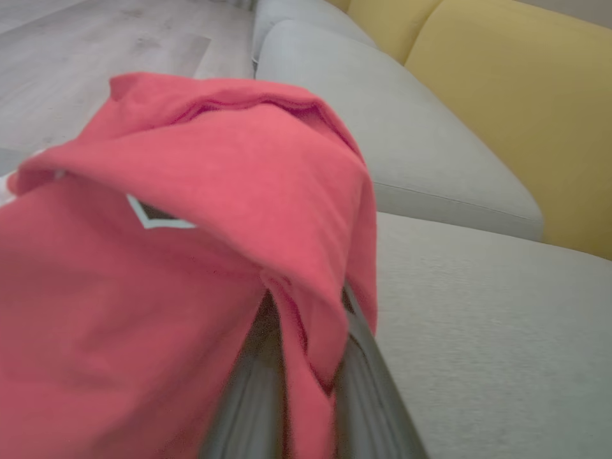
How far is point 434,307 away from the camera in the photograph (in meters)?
0.244

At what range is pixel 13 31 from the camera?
1199mm

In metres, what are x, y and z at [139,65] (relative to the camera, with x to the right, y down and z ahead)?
(-0.692, -0.685, 1.310)

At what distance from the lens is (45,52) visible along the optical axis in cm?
115.0

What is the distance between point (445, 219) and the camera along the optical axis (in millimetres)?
542

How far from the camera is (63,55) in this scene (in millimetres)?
1176

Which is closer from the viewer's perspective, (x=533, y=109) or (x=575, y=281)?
(x=575, y=281)

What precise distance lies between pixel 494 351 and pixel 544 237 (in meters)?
0.583

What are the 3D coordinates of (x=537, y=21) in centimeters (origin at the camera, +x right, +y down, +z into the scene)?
(61.7, -55.8, 82.1)

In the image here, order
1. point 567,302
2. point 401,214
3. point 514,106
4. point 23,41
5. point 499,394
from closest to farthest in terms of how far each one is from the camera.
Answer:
point 499,394 → point 567,302 → point 401,214 → point 514,106 → point 23,41

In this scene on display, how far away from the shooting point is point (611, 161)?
572 mm

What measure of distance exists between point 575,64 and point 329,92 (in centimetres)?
55.4

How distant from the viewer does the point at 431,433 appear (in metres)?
0.166

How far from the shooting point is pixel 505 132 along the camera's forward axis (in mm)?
810

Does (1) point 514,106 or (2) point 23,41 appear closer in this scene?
(1) point 514,106

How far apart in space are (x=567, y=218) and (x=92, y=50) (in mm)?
1724

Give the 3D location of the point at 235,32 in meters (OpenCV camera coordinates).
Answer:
(-0.478, -1.342, 2.155)

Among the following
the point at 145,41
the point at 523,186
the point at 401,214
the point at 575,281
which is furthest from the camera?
the point at 145,41

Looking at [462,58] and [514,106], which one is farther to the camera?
[462,58]

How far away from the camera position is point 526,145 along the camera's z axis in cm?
74.7

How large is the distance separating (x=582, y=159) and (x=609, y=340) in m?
0.493

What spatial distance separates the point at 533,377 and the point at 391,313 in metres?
0.117

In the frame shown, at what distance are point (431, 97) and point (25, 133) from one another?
113.4 cm
